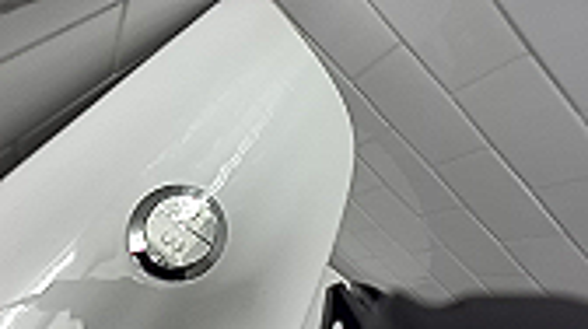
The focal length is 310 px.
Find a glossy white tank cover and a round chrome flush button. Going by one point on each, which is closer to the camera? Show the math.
Glossy white tank cover: at (222, 120), depth ≈ 22.7 cm
Round chrome flush button: at (180, 225), depth ≈ 19.3 cm
Depths: 19.3 < 22.7
Answer: round chrome flush button
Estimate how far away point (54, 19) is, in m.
0.149
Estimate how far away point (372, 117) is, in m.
0.382
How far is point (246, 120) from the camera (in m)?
0.237
